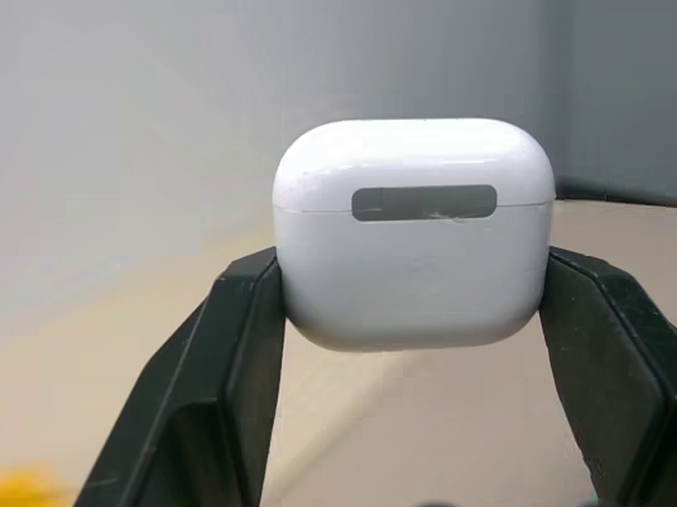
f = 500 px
(1) How far apart, point to point, are the white case near (413, 232) and the spot at pixel (590, 355)?
[a] 0.07 meters
[b] 0.01 meters
[c] 0.02 meters
[d] 0.03 meters
Solution: [d] 0.03 meters
(2) Where along the depth axis is the spot at pixel (327, 136), counting from the camera?
[a] 0.02 meters
[b] 0.09 meters
[c] 0.04 meters
Solution: [b] 0.09 meters
(3) Tell me how far into the scene the white case near (413, 232) sits, measured from the camera.
[a] 0.06 meters
[b] 0.08 meters
[c] 0.17 meters
[d] 0.12 meters
Solution: [b] 0.08 meters
(4) What's the camera's distance to the spot at pixel (590, 355)?
[a] 0.15 meters
[b] 0.07 meters
Solution: [b] 0.07 meters
(5) I'd like to know how much farther the spot at pixel (326, 249) is than the spot at pixel (642, 447) from where the camera is.
[a] 0.02 meters
[b] 0.01 meters
Solution: [a] 0.02 meters
(6) How far away does the spot at pixel (497, 317) sit from the point where this was shot?
[a] 0.05 meters
[b] 0.09 meters
[c] 0.16 meters
Solution: [b] 0.09 meters
(7) Please give distance of the spot at pixel (327, 136) from the spot at pixel (497, 317).
[a] 0.04 meters
[b] 0.03 meters
Solution: [a] 0.04 meters
(8) What's the camera depth reading for the spot at pixel (646, 317)?
[a] 0.04 meters
[b] 0.07 meters
Solution: [b] 0.07 meters
